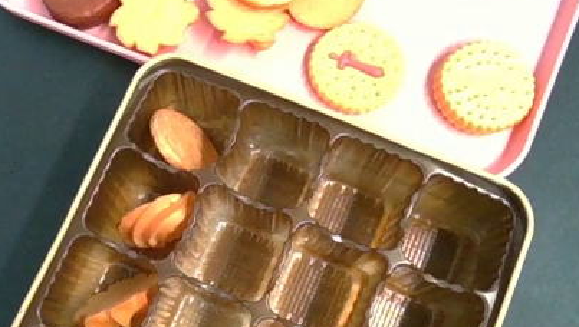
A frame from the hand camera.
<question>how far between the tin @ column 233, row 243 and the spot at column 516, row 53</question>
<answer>About 0.171 meters.</answer>
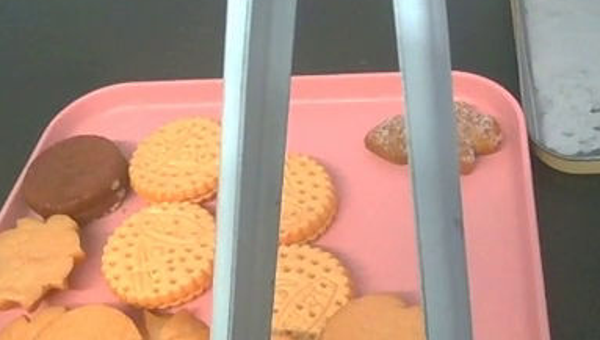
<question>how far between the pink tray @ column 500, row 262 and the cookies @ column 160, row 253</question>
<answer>About 0.128 meters.</answer>
